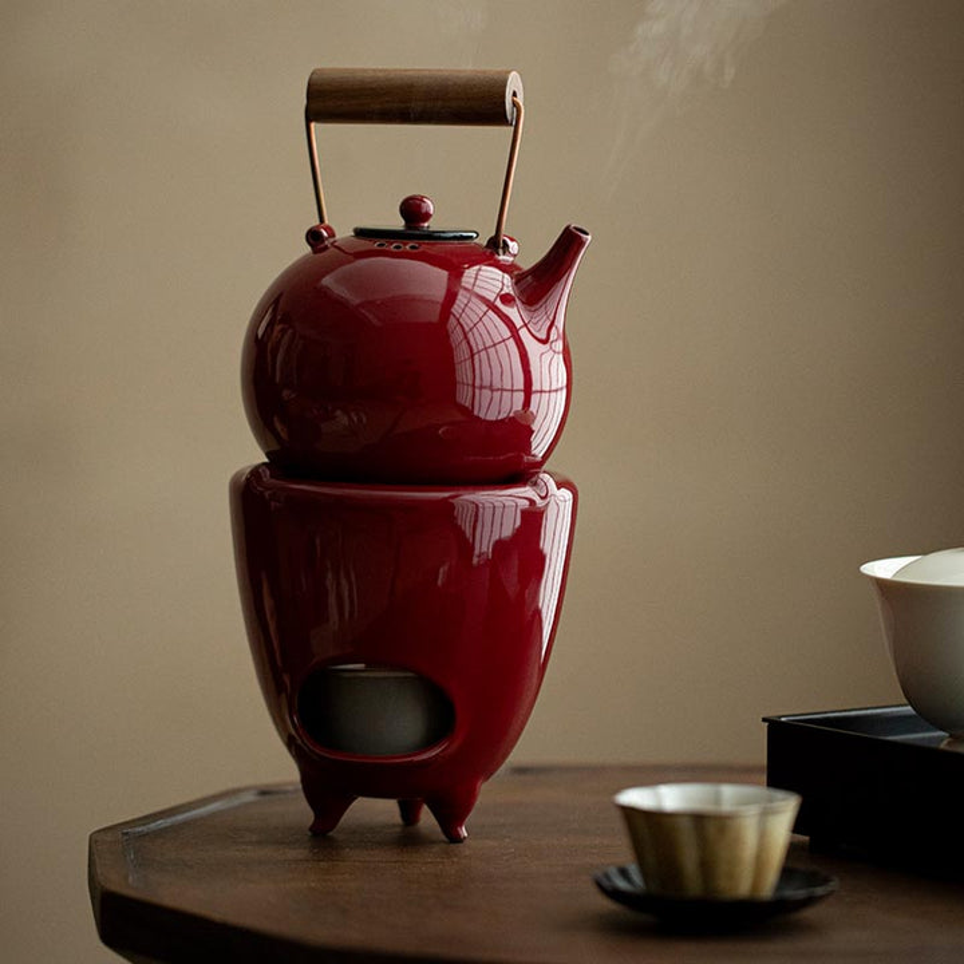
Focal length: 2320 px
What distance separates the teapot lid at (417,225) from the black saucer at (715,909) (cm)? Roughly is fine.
about 33 centimeters
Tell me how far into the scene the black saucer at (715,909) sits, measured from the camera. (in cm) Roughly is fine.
about 80 centimeters
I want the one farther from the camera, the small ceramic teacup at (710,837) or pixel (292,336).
pixel (292,336)
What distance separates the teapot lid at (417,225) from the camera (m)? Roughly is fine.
about 0.98 meters
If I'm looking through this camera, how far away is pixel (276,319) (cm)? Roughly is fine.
about 94 centimeters
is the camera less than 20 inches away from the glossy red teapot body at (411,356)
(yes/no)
no
